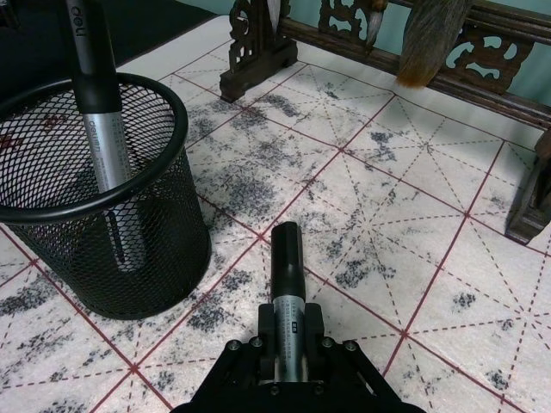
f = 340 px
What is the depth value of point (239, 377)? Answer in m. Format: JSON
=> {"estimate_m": 0.127}
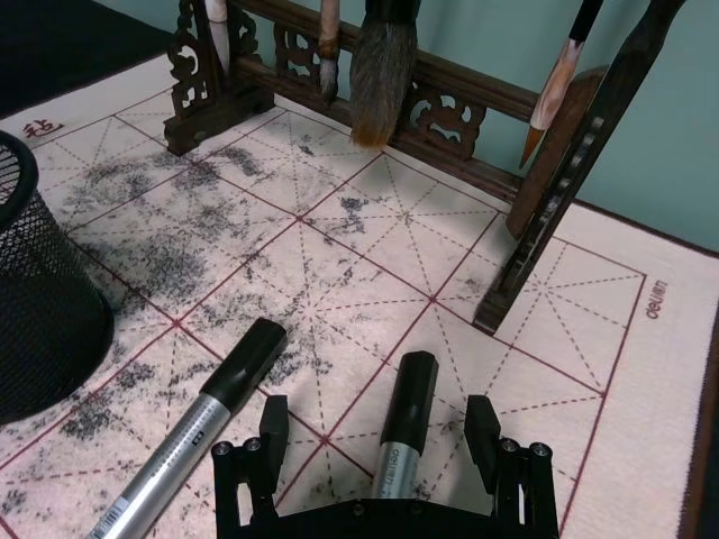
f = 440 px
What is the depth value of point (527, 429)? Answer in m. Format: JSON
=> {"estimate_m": 0.205}
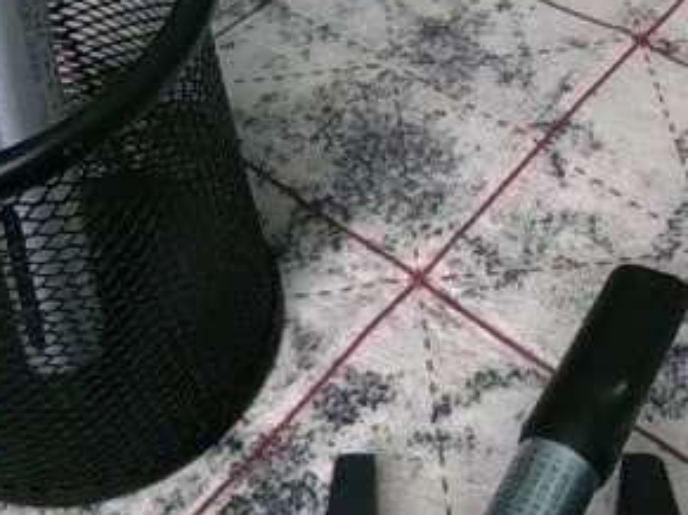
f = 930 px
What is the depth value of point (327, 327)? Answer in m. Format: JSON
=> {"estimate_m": 0.212}
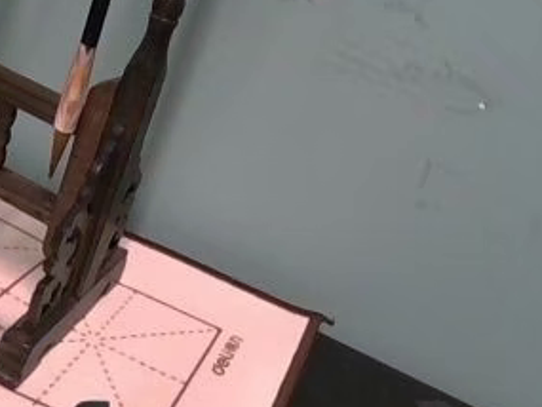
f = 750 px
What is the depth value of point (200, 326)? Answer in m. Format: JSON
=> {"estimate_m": 0.385}
